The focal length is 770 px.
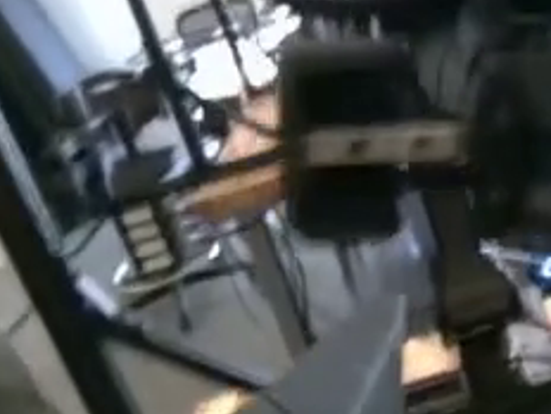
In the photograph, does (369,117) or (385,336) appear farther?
(369,117)

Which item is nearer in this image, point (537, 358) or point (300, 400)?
point (300, 400)

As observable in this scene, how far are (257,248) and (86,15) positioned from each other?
8.135 feet

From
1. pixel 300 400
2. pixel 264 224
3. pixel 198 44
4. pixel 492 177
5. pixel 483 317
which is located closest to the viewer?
pixel 300 400

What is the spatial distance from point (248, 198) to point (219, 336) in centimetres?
124.7

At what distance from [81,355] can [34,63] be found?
11.118ft

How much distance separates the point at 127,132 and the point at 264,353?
911mm

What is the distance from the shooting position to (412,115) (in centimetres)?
23.3

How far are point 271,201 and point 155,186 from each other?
327 millimetres

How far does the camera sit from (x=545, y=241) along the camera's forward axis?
0.20m

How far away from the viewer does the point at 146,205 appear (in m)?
1.91

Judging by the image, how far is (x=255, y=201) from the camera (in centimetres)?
175.5

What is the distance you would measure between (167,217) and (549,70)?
1740mm

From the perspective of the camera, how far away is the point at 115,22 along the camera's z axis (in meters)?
3.92

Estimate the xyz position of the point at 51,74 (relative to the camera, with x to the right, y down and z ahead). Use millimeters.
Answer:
(-1025, -624, 3942)

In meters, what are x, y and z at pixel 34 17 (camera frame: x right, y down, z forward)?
(-1.109, -0.899, 3.977)

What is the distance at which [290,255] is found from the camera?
190.1 centimetres

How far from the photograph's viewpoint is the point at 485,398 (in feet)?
2.45

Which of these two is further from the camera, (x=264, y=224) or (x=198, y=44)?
(x=198, y=44)

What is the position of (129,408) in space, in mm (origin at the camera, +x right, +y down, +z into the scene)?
(-131, 188, 768)

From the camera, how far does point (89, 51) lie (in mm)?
3990

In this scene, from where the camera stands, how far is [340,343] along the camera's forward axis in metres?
0.09

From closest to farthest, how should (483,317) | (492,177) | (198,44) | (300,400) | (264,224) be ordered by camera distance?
1. (300,400)
2. (492,177)
3. (483,317)
4. (264,224)
5. (198,44)
